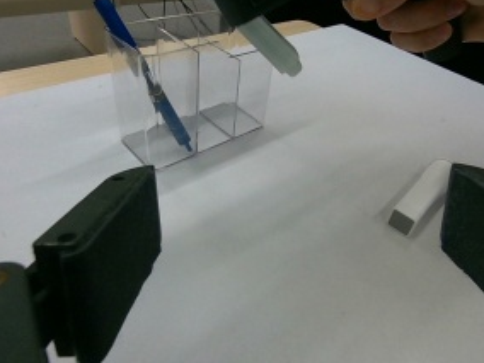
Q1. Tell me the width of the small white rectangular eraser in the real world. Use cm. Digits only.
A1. 2.0

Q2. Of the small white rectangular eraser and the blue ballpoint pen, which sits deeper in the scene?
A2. small white rectangular eraser

